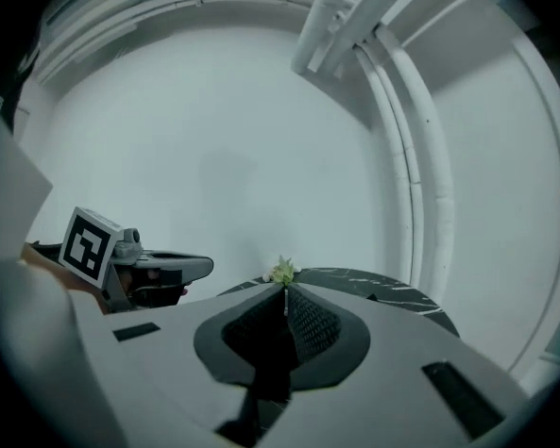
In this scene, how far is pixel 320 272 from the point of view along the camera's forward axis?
2.207 feet

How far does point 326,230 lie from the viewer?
0.769 metres

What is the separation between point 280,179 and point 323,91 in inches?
28.33

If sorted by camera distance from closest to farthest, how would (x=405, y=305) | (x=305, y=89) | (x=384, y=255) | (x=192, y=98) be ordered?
(x=405, y=305) → (x=192, y=98) → (x=305, y=89) → (x=384, y=255)

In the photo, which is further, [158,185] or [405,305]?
[158,185]

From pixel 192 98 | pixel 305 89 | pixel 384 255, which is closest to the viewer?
pixel 192 98

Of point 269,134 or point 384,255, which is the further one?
point 384,255

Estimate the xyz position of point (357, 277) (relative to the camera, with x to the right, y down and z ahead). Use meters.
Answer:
(0.328, 0.235, 0.545)

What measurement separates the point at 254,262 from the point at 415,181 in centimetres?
83.6

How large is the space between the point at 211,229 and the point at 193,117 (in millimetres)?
610

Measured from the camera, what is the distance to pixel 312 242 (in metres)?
0.756

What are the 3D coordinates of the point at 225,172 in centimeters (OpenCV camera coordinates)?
(-26.8, -25.0, 64.6)

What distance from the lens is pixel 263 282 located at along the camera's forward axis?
2.139 feet

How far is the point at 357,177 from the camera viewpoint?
79.1cm

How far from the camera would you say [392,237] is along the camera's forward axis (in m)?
0.779

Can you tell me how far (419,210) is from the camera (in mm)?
457

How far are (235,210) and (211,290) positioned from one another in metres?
0.416

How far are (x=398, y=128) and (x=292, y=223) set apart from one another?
2.296ft

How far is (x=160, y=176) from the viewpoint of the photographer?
57.8 centimetres

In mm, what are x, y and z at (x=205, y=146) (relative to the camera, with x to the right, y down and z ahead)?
(-378, -382, 615)

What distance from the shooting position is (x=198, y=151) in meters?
0.611

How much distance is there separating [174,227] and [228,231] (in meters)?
0.270
